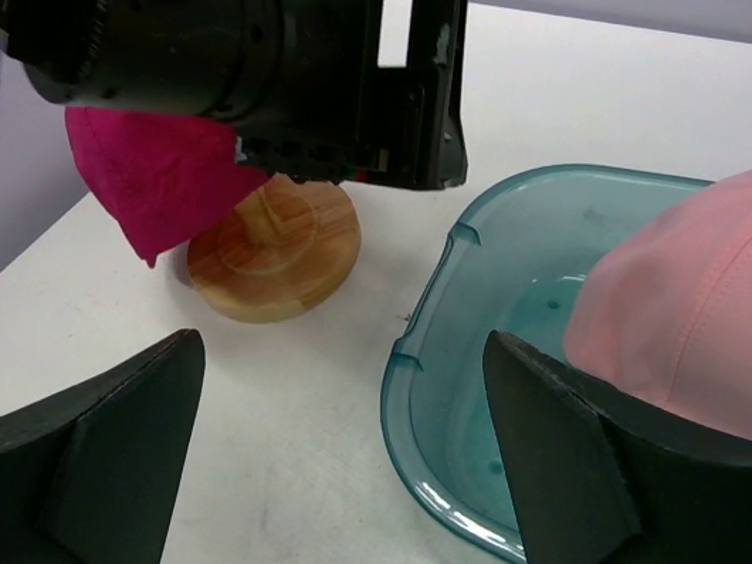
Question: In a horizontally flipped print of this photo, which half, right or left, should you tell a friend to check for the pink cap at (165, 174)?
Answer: right

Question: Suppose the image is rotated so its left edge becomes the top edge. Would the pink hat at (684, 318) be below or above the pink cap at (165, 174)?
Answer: below

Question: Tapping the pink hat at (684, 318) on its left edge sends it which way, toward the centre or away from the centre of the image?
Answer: away from the centre

